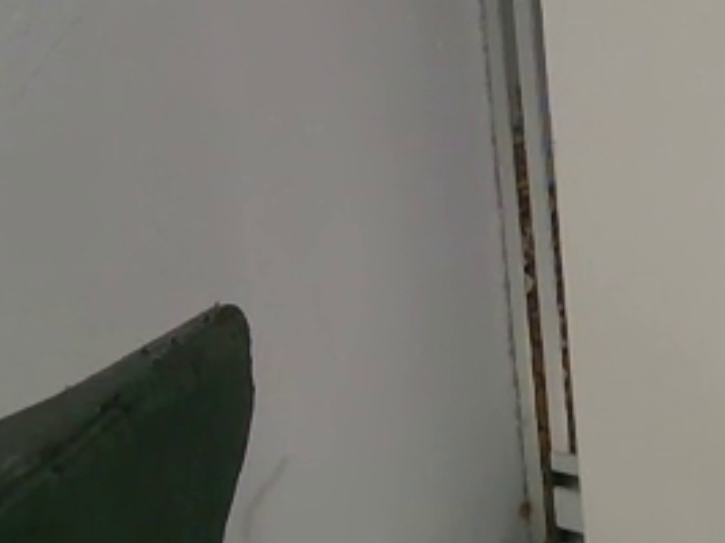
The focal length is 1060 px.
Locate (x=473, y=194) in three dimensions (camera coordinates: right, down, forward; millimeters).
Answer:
(54, -37, 510)

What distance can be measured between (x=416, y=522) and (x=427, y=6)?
9.39 inches

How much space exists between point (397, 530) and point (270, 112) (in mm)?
203

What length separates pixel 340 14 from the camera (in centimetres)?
44.0

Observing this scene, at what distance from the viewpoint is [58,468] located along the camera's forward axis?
0.100 m

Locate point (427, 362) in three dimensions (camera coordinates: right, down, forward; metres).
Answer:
(0.031, 0.042, 0.499)

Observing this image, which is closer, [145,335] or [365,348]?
[145,335]

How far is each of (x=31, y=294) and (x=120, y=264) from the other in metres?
0.032

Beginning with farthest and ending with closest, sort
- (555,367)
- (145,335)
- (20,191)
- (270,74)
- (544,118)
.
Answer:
1. (555,367)
2. (544,118)
3. (270,74)
4. (145,335)
5. (20,191)

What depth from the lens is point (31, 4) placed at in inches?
13.80

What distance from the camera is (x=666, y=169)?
403mm

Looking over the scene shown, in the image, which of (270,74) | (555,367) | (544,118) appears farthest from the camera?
(555,367)

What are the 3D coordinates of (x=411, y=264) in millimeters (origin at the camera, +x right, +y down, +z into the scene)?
(23, -3, 485)

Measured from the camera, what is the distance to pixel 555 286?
47.6cm

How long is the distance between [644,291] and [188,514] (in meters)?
0.324

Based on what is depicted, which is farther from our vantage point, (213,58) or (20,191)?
(213,58)

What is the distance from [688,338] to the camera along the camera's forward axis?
1.365ft

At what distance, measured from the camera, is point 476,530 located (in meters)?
0.540

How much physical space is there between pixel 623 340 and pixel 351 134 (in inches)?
5.66

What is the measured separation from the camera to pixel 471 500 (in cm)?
53.3

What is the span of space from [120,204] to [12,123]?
0.151 ft

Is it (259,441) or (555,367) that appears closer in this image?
(259,441)

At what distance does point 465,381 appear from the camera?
1.708 feet
